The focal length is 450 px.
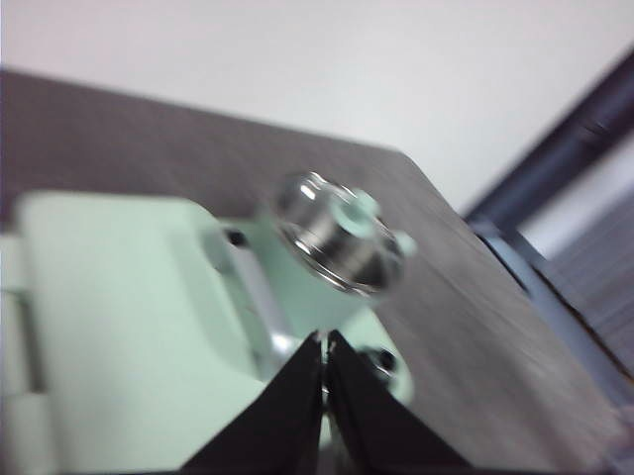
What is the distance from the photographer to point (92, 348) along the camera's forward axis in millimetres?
300

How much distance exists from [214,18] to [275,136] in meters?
0.234

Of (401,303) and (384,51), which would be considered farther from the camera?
(384,51)

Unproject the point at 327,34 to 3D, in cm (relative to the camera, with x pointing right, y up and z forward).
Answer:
(0.5, 34.7, 76.6)

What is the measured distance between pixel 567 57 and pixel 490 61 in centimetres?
29.5

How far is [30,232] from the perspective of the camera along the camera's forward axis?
0.335 metres

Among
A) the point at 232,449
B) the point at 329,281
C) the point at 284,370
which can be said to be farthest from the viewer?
the point at 329,281

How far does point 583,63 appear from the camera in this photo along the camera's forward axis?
1240mm

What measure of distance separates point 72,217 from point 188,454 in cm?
20.7

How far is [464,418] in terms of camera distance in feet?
1.936

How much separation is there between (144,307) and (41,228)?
0.098m

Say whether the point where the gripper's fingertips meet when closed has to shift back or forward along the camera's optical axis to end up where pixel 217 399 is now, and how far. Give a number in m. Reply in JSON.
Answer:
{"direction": "forward", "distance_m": 0.199}

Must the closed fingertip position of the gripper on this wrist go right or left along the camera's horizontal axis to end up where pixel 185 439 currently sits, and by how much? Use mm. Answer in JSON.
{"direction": "left", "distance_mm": 91}

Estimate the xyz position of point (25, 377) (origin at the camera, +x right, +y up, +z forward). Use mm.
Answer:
(-186, -87, 280)

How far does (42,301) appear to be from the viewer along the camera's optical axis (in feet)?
1.001

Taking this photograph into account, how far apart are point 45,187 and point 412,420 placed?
1.661 ft

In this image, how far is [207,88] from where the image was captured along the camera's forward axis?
2.416 feet

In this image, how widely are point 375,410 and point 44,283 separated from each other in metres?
0.308

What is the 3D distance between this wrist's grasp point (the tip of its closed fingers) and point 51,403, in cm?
23.2

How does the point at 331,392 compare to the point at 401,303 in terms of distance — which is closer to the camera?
the point at 331,392

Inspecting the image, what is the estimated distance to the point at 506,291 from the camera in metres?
0.923

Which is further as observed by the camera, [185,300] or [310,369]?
[185,300]

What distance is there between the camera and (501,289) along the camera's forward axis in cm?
91.8

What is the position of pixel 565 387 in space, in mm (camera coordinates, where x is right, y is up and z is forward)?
(419, -261, 787)

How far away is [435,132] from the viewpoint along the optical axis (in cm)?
114.4

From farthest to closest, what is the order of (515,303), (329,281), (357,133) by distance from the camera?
(357,133) → (515,303) → (329,281)

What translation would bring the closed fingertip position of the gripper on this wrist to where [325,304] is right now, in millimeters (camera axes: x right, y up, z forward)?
(0, -31, 288)
